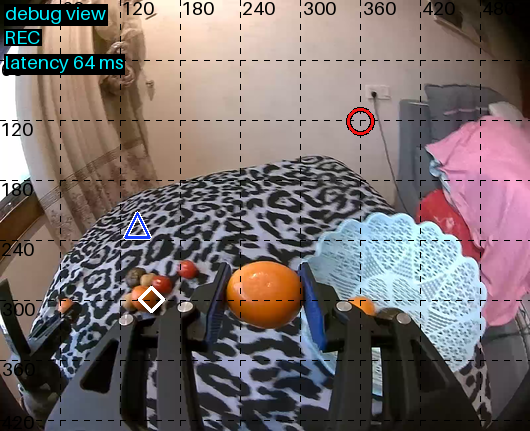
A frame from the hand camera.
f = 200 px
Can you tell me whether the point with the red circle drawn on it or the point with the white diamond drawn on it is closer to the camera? point with the white diamond drawn on it
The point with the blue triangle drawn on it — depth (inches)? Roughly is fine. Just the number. 17
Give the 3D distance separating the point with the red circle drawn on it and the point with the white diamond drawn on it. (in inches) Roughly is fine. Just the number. 52
